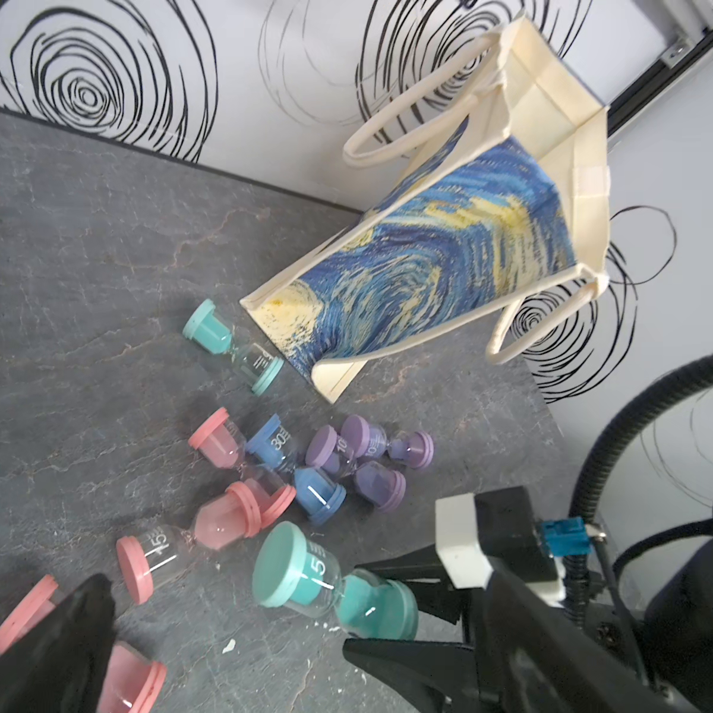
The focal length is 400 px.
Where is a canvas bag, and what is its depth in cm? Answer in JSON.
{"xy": [489, 226], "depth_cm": 32.9}
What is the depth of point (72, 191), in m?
0.429
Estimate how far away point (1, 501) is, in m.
0.282
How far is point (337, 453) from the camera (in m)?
0.418
